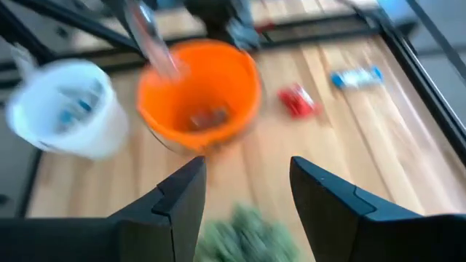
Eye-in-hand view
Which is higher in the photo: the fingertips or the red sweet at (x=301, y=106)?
the red sweet at (x=301, y=106)
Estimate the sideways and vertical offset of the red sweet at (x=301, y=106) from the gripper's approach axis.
11.5 cm to the right and 5.5 cm down
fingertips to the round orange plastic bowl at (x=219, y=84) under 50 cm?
yes
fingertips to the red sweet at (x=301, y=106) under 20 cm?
no
